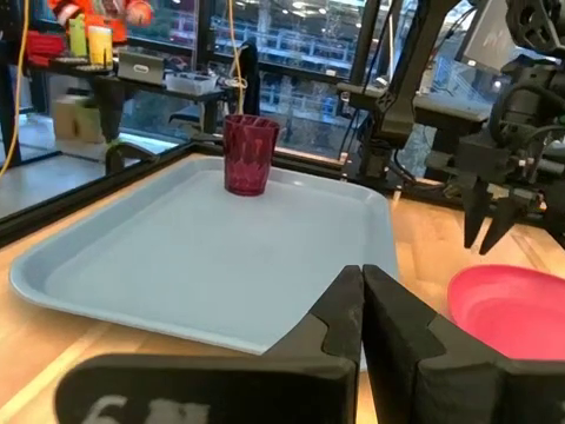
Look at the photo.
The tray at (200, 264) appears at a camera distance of 43 cm.
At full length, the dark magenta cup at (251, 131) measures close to 13 cm.
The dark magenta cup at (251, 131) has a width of 8 cm.
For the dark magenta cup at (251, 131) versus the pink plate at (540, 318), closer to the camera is the pink plate.
